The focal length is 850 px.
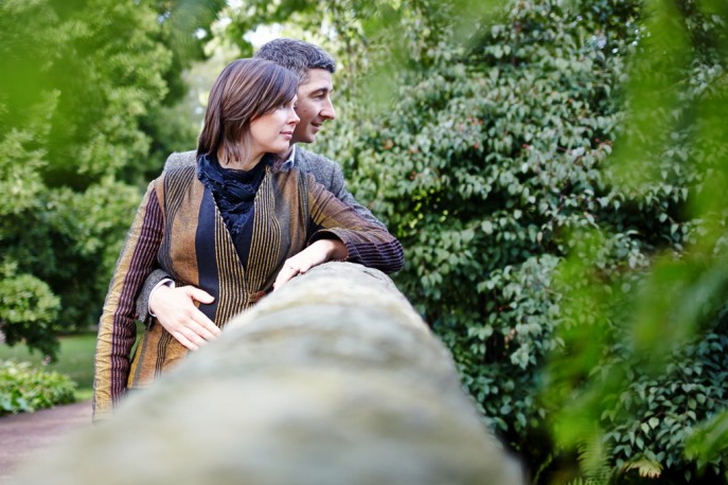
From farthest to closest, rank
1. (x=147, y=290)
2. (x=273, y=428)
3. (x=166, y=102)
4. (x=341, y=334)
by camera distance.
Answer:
(x=166, y=102) > (x=147, y=290) > (x=341, y=334) > (x=273, y=428)

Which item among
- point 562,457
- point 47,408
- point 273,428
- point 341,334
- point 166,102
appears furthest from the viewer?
point 166,102

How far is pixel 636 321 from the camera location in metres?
1.55

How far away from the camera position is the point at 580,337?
69.6 inches

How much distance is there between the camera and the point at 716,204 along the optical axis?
156 cm

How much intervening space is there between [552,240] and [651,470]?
2.15 meters

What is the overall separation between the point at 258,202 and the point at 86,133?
2.09ft

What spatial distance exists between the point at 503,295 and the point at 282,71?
4752 mm

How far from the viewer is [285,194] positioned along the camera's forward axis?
2.89m

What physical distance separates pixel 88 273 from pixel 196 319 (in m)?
17.0

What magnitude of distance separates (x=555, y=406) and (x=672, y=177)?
5381 millimetres

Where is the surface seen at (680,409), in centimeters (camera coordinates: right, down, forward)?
(249, 131, 677)

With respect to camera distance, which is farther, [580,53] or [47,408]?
[47,408]

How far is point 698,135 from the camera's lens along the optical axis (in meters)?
1.58

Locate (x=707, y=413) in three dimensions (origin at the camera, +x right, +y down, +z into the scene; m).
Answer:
(2.59, 1.29, 6.50)

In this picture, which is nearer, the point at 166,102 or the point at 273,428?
the point at 273,428

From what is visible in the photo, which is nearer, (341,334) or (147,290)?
(341,334)

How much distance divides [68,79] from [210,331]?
3.03 feet

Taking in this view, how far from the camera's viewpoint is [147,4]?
165cm

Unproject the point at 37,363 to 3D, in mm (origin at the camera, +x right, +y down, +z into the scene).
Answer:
(-8415, 3124, 21758)

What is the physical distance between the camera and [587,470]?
2.20 metres

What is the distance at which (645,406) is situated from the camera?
6.76 meters

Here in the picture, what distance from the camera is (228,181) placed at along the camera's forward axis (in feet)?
9.38
